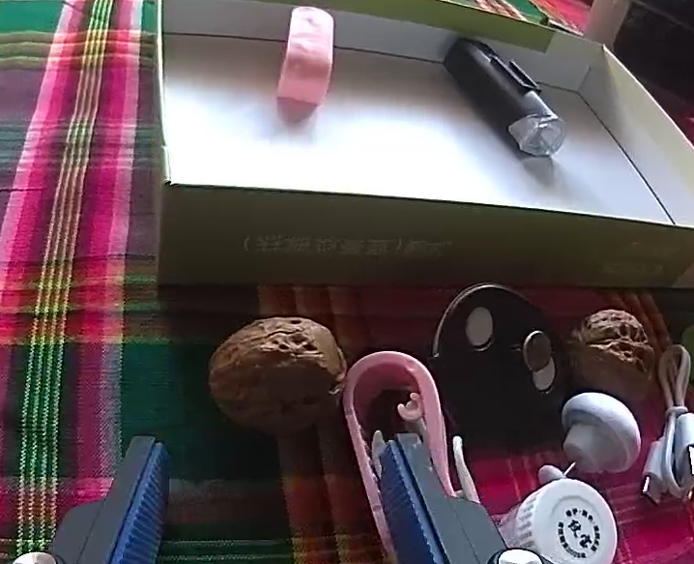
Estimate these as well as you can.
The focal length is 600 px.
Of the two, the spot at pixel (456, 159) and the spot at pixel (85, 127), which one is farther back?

spot at pixel (456, 159)

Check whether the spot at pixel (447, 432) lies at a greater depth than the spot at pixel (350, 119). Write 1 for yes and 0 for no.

0

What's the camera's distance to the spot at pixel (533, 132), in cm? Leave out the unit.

24.0

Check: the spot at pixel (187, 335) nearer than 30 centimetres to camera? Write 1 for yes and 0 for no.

1

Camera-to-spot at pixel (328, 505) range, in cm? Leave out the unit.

13.1

